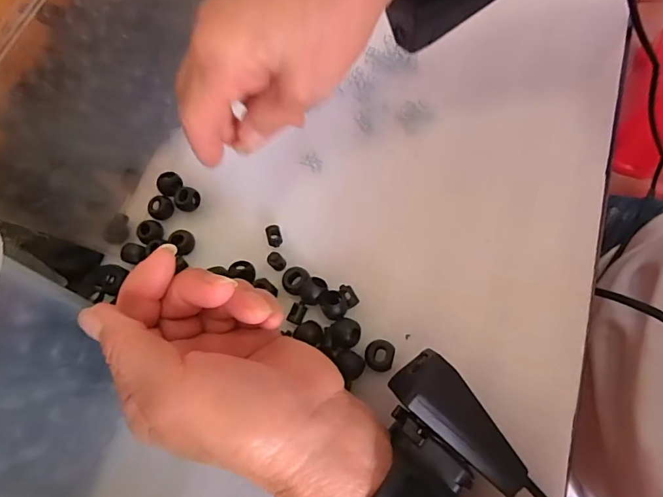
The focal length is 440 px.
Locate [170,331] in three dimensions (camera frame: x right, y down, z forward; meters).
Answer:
(-0.083, 0.043, 0.226)

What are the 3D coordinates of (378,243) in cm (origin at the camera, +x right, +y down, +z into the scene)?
(3.4, -0.4, 31.3)

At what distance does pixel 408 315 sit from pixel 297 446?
5.29 inches

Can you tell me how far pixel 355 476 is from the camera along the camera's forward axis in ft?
0.602

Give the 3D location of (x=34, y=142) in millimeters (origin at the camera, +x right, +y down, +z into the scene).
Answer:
(-273, -98, 401)

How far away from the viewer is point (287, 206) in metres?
0.332

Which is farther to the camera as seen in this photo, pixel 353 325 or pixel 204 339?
pixel 353 325

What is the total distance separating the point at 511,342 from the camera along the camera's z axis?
0.273 m

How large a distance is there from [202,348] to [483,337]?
0.172 meters

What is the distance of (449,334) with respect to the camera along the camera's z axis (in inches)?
11.06

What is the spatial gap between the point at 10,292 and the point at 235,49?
0.147 m

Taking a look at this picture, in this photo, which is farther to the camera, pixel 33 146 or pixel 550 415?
pixel 33 146

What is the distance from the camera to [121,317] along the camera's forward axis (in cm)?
19.9

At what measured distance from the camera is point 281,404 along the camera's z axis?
0.608 ft

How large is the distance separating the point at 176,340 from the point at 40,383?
0.071 m

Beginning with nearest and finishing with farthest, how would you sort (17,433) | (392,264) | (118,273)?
1. (17,433)
2. (392,264)
3. (118,273)

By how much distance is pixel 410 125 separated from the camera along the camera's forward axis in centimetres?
34.0

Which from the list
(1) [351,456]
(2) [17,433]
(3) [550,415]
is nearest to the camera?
(1) [351,456]

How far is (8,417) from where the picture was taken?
0.208 meters

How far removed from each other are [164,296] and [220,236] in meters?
0.118

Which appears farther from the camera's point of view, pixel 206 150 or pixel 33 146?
pixel 33 146

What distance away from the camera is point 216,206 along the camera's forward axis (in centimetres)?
34.6

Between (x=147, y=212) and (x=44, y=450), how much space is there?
0.590 ft
